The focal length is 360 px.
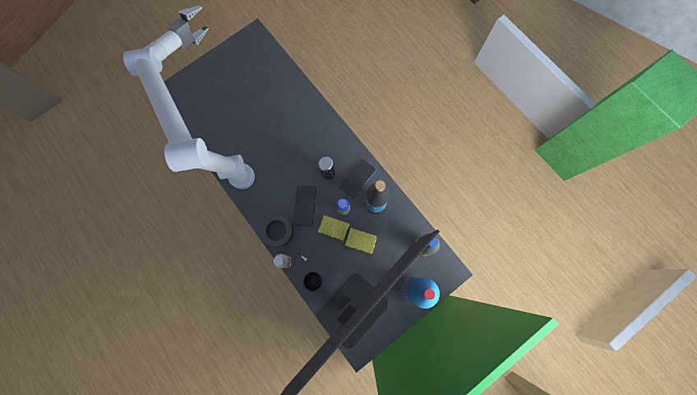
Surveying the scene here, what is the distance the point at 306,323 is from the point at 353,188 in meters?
1.058

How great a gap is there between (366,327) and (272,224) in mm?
509

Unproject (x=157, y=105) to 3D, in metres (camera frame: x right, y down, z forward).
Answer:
(-0.523, -0.251, 0.978)

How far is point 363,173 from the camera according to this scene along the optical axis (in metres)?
1.382

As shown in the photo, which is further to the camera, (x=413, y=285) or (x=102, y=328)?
(x=102, y=328)

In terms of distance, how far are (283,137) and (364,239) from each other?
519 millimetres

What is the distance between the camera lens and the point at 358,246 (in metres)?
1.294

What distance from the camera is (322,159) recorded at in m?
1.267

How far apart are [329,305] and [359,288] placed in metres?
0.125

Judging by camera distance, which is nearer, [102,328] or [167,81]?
[167,81]

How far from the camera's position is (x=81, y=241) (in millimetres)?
2191

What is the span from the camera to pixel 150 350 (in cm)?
204.7

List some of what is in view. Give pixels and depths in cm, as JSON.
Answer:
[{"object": "phone", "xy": [357, 178], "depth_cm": 137.8}, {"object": "bottle", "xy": [376, 197], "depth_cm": 114.3}, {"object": "sponge", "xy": [334, 228], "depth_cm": 132.4}]

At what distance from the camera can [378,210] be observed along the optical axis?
1271 mm

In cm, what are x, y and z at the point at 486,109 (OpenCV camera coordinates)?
(89.0, -57.2, 231.1)

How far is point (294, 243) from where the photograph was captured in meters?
1.339

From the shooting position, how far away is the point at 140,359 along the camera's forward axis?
2039 millimetres

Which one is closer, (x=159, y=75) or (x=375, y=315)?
(x=159, y=75)
